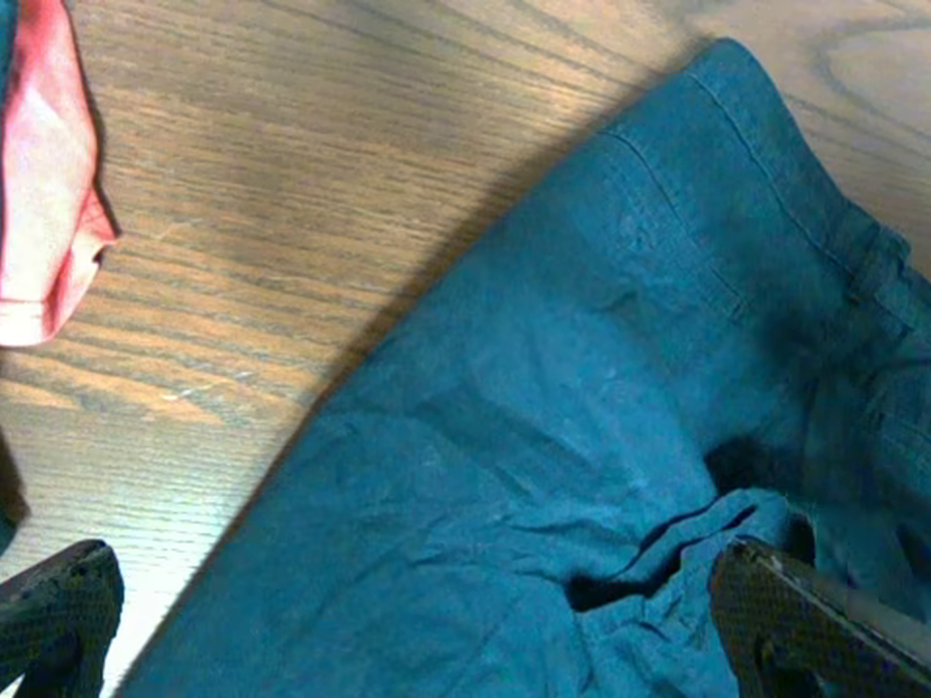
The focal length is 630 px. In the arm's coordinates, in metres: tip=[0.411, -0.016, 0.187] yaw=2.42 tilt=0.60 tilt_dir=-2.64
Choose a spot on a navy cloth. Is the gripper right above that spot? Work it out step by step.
Navy cloth: pixel (681, 375)
Spot straight below the gripper: (320, 469)
Error right in the picture: about 0.183 m
Error up in the picture: about 0.045 m
Picture right, in the arm's axes = (cos(yaw), sin(yaw)) = (cos(2.42), sin(2.42)) = (-0.751, 0.661)
Picture up, in the arm's axes = (-sin(yaw), cos(yaw)) = (-0.661, -0.751)
Move = error right * picture right + error up * picture up = 0.183 * (-0.751, 0.661) + 0.045 * (-0.661, -0.751) = (-0.167, 0.087) m
Goal = tip + move = (0.411, -0.016) + (-0.167, 0.087) = (0.244, 0.071) m
Distance to move = sqrt((-0.167)^2 + 0.087^2) = 0.188 m
Lined up (within 0.02 m)? 0.188 >= 0.02, so no
